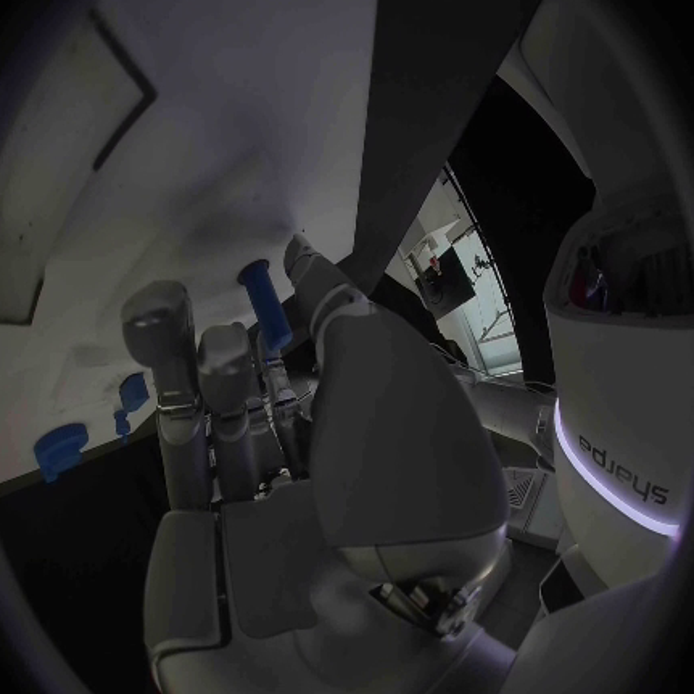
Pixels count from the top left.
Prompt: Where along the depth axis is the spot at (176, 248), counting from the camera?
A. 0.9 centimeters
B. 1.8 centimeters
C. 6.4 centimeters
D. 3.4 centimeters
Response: C. 6.4 centimeters

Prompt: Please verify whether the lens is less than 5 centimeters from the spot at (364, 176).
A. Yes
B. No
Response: B. No

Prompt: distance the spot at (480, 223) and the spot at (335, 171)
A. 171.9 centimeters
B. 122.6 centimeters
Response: B. 122.6 centimeters

